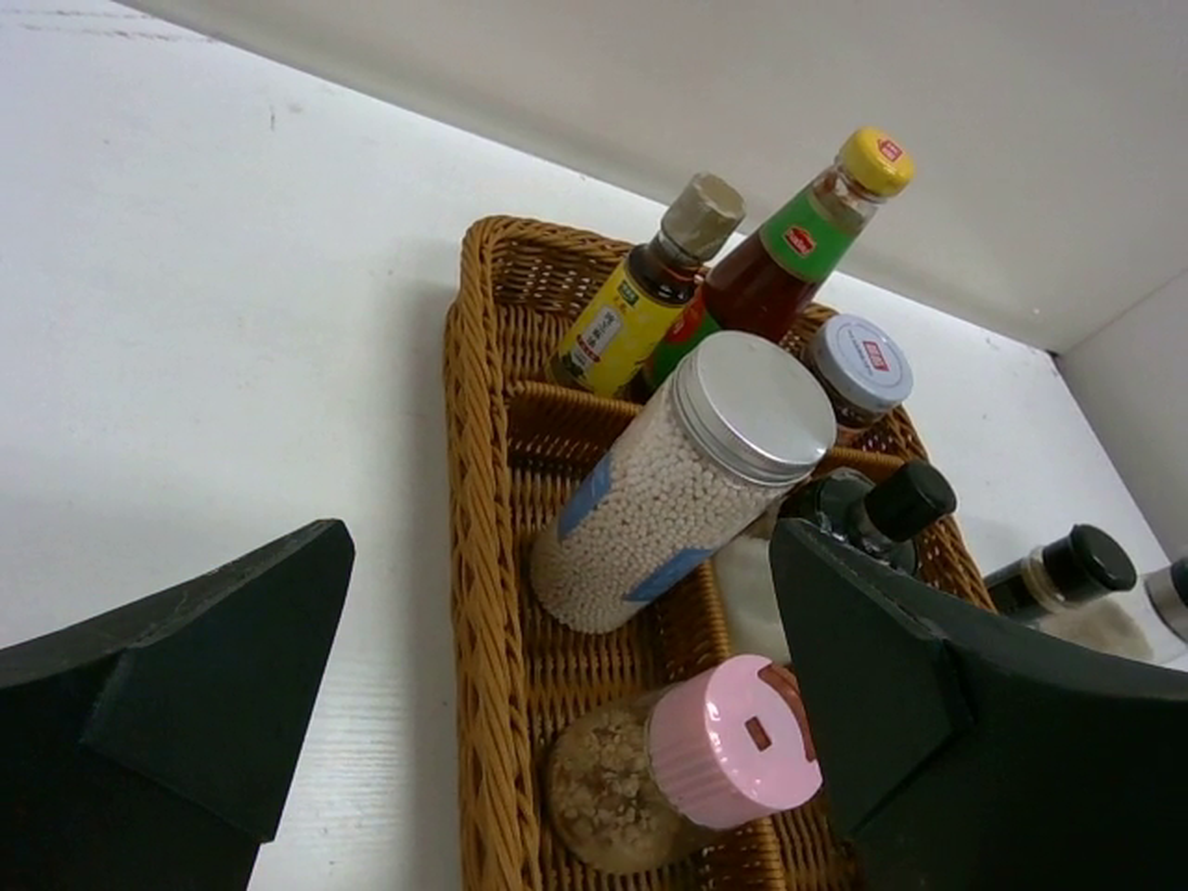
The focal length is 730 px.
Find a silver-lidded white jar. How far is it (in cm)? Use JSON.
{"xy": [736, 427], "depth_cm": 22.9}
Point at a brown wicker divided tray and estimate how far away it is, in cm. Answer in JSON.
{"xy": [526, 437], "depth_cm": 36.4}
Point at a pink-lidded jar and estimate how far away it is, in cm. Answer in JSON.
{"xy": [658, 771], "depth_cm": 23.0}
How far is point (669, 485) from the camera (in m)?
0.25
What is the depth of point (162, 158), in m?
0.39
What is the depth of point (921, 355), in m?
0.66
